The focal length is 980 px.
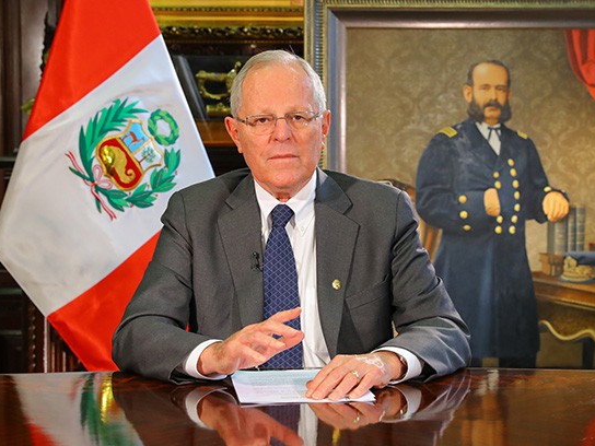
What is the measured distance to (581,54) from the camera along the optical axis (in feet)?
12.8

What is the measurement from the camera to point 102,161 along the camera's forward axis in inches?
137

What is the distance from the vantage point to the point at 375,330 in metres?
2.47

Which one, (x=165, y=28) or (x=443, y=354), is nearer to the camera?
(x=443, y=354)

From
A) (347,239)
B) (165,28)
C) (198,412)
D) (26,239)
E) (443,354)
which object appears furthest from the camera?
(165,28)

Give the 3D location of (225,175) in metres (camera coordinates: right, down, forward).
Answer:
(-0.20, -0.13, 2.68)

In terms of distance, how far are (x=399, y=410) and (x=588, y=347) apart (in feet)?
7.80

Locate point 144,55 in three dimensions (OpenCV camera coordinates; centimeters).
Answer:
(-55, -61, 354)

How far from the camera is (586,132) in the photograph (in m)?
3.92

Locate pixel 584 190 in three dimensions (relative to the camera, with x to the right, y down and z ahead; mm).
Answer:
(1144, -129, 3909)

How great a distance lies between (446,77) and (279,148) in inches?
63.0

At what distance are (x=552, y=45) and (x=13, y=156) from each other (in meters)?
2.35

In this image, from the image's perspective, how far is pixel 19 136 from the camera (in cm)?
445

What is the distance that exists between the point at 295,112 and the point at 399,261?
1.51 ft

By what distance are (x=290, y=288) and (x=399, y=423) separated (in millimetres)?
833

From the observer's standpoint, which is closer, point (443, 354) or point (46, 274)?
point (443, 354)

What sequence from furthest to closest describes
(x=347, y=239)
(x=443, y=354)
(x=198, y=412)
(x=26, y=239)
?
(x=26, y=239) → (x=347, y=239) → (x=443, y=354) → (x=198, y=412)

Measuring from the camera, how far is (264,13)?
4.18 meters

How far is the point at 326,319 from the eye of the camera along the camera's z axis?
242cm

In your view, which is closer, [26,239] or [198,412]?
[198,412]

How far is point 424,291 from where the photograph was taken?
2.43 metres

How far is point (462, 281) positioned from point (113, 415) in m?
2.42

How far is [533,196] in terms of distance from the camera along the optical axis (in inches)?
154
